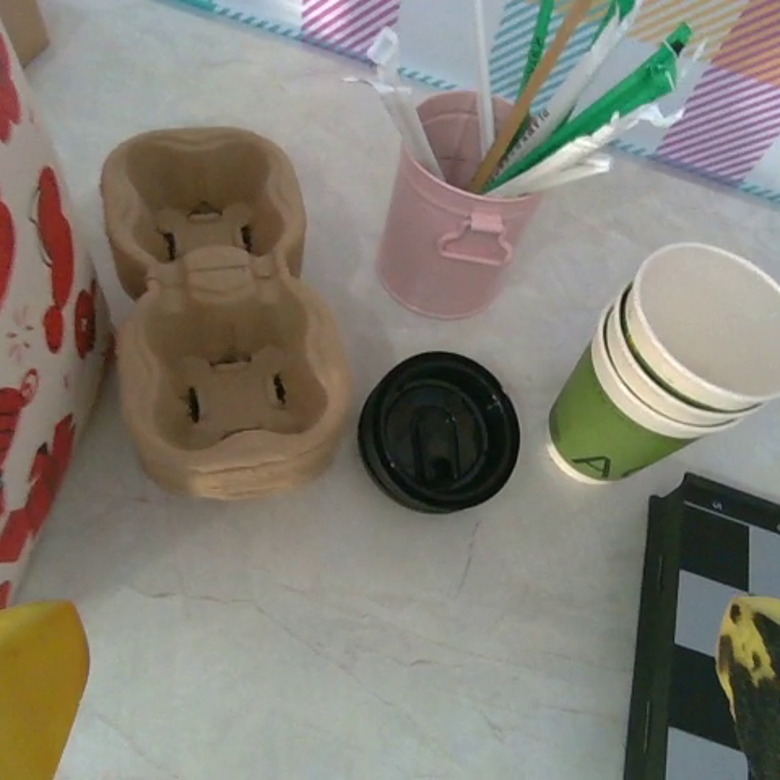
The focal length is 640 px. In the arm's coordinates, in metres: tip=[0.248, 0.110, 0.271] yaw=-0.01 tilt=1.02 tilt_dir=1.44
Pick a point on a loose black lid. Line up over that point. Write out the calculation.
Loose black lid: pixel (437, 431)
Where the gripper would land: (301, 736)
Gap right in the picture ≈ 0.066 m
Gap up in the picture ≈ 0.157 m
Picture right, in the arm's axes = (cos(yaw), sin(yaw)) = (cos(-0.01), sin(-0.01)) = (1.000, -0.010)
Picture up, in the arm's axes = (-sin(yaw), cos(yaw)) = (0.010, 1.000)
Move = gap right × picture right + gap up × picture up = 0.066 × (1.000, -0.010) + 0.157 × (0.010, 1.000) = (0.068, 0.156) m
New position = tip + move = (0.248, 0.110) + (0.068, 0.156) = (0.316, 0.266) m
Distance to move = √(0.068² + 0.156²) = 0.170 m
Lined up already (within 0.02 m)? 0.170 ≥ 0.02, so no
